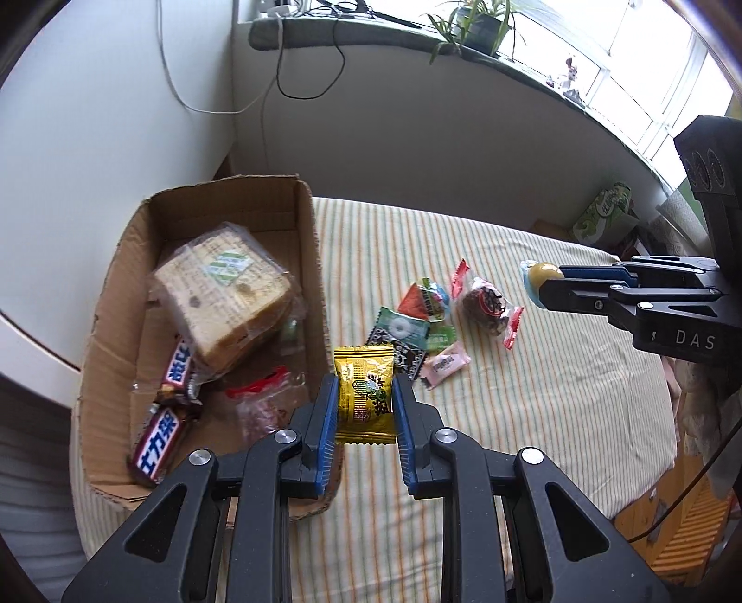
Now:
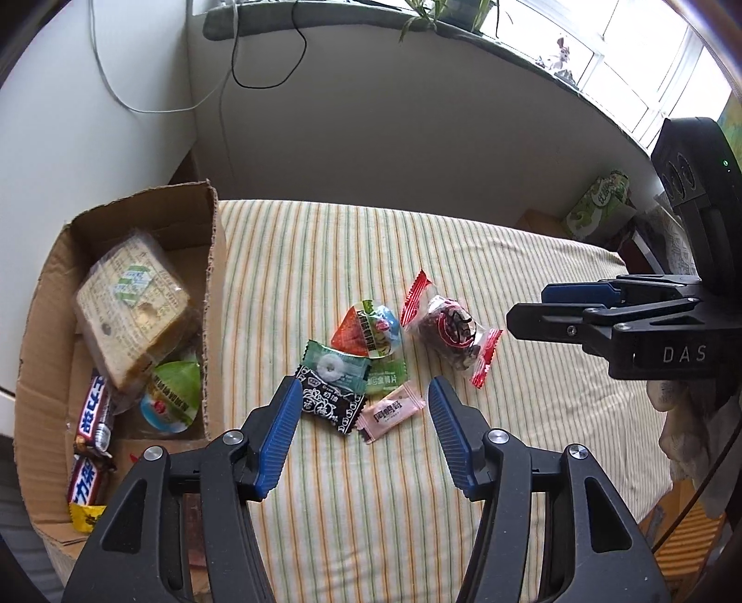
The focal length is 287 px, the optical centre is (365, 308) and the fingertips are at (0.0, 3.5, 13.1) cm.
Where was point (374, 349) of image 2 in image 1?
[432, 315]
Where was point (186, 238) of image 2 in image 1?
[267, 225]
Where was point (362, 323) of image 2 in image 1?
[423, 295]
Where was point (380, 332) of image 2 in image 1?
[436, 302]
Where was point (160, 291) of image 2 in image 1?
[259, 275]
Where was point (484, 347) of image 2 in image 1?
[511, 319]
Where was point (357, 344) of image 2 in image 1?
[419, 311]
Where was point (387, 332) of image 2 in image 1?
[442, 302]
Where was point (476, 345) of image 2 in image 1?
[505, 316]
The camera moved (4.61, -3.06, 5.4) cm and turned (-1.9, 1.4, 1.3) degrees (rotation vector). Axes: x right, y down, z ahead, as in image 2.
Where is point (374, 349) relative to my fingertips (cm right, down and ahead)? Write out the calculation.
Match in image 1: (432, 315)
Lens distortion: small
With the camera's turn undone = (432, 315) rotated by (1.9, -1.4, -1.3) degrees = (425, 304)
Parallax in x = 425 − 374 = 51 px
Pixels from centre = 425 − 365 = 60 px
Depth = (focal length × move right − pixels from centre × move ahead) / parallax = (287 × 4.61 − 60 × 5.4) / 51 = (1323.07 − 324) / 51 = 999.07 / 51 = 19.6 cm
Right of the camera = (x − centre x) × depth / focal length = (374 − 365) × 19.6 / 287 = 0.6 cm
Down from the camera = (y − centre y) × depth / focal length = (349 − 308) × 19.6 / 287 = 2.8 cm
Offset = (right, down, depth) − fingertips = (0.6, 2.8, 19.6) − (0.0, 3.5, 13.1) = (0.6, -0.7, 6.5) cm
Between the fingers? no
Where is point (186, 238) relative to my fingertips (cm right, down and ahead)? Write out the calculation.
Match in image 1: (267, 225)
Lens distortion: too large to triangulate
Depth by eye ≈ 20.4 cm
Right of the camera ≈ -15.2 cm
Down from the camera ≈ -6.0 cm
Offset = (right, down, depth) − fingertips = (-15.2, -6.0, 20.4) − (0.0, 3.5, 13.1) = (-15.2, -9.5, 7.3) cm
Between the fingers? no
